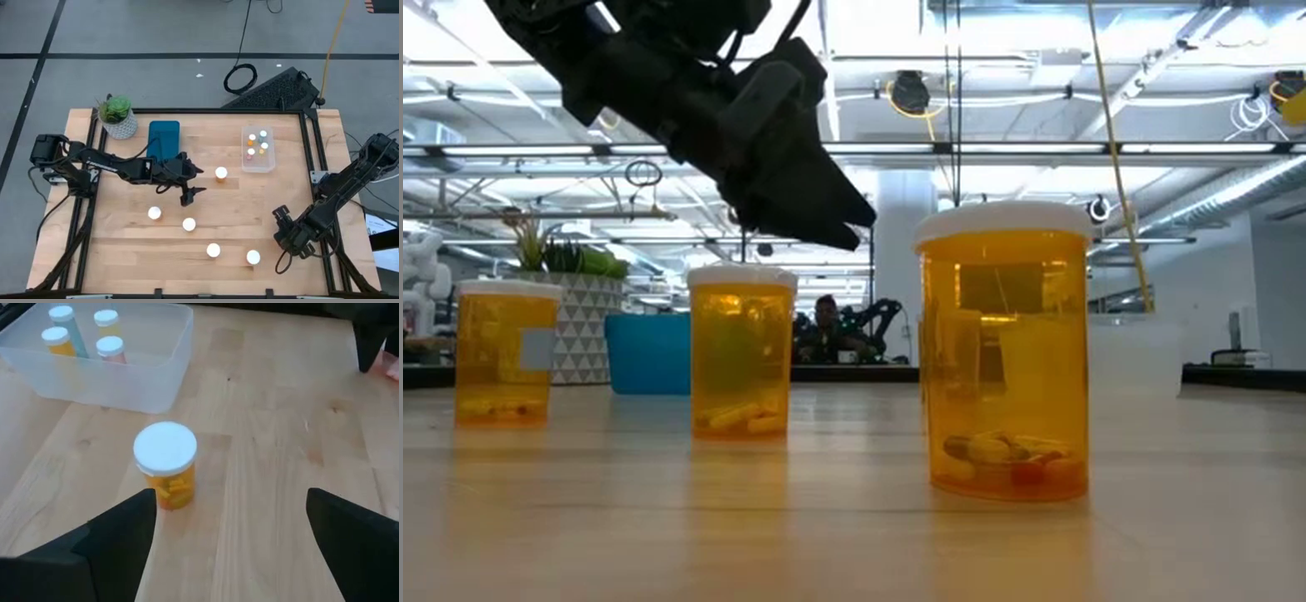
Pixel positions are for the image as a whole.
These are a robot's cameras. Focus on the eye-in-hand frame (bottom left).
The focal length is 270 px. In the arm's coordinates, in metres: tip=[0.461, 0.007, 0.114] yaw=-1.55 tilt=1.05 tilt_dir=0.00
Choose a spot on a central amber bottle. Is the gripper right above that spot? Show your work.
Central amber bottle: at (165, 464)
Where the gripper would land: (218, 581)
Offset right in the image ≈ -0.038 m
Offset up in the image ≈ 0.055 m
Image right, in the arm's axes = (cos(yaw), sin(yaw)) = (cos(-1.55), sin(-1.55)) = (0.021, -1.000)
Image up, in the arm's axes = (-sin(yaw), cos(yaw)) = (1.000, 0.021)
Move = offset right * image right + offset up * image up = -0.038 * (0.021, -1.000) + 0.055 * (1.000, 0.021) = (0.054, 0.039) m
Goal = tip + move = (0.461, 0.007) + (0.054, 0.039) = (0.515, 0.046) m
Distance to move = sqrt(0.054^2 + 0.039^2) = 0.067 m
Lined up (within 0.02 m)? 0.067 >= 0.02, so no
